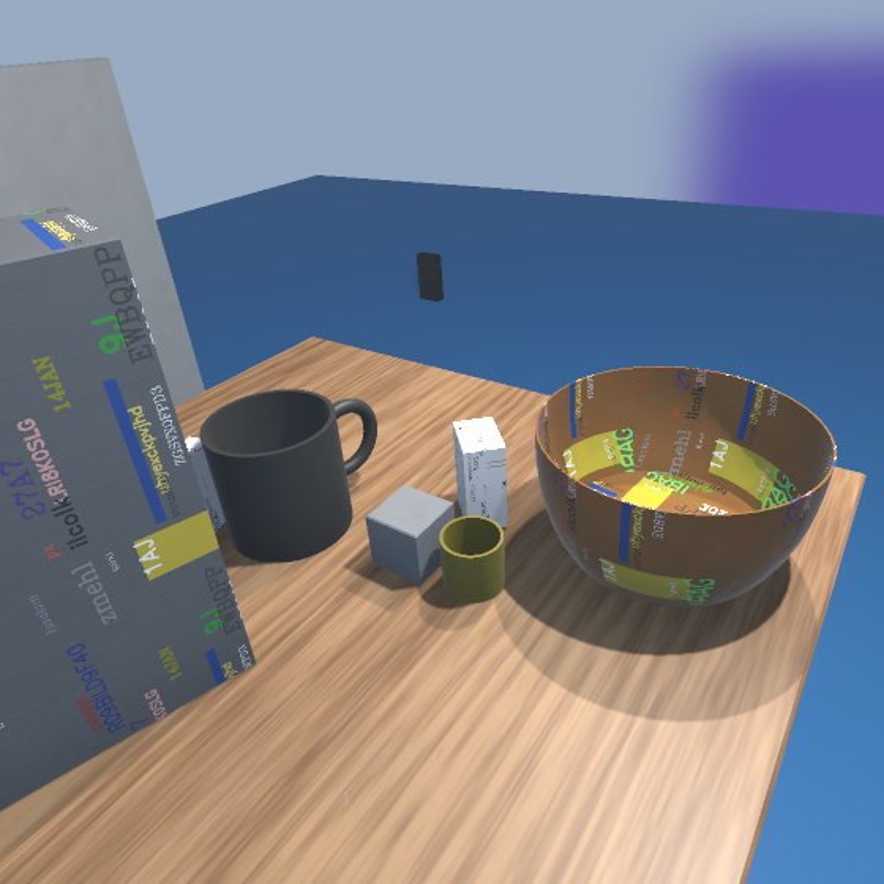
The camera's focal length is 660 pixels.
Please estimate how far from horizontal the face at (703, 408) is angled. 84°.
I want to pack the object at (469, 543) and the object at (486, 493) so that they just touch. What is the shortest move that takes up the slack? 2.5 cm.
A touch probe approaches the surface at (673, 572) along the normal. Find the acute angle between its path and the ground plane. 12°.
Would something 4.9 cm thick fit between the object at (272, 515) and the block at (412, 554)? No.
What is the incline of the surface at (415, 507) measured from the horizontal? 0°.
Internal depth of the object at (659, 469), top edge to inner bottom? 7.2 cm.
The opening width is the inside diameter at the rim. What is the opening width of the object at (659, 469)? 15.4 cm.
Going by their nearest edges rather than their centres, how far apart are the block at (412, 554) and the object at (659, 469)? 5.1 cm.
